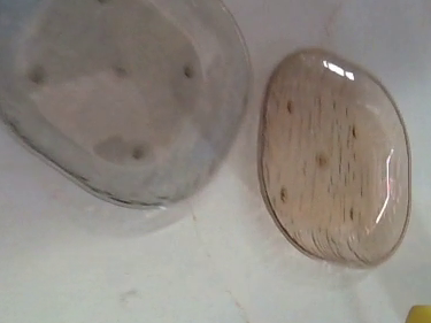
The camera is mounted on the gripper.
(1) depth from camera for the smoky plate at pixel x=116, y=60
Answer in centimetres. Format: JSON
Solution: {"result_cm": 24.8}
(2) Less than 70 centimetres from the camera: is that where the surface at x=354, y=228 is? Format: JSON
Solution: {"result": true}
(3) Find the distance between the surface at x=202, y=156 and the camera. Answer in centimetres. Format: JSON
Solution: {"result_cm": 27.0}
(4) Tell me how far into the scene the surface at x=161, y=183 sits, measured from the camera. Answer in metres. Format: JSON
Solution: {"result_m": 0.251}
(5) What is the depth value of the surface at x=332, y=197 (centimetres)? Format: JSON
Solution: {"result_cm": 32.5}
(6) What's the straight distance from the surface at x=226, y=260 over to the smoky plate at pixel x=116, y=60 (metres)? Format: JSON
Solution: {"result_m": 0.131}
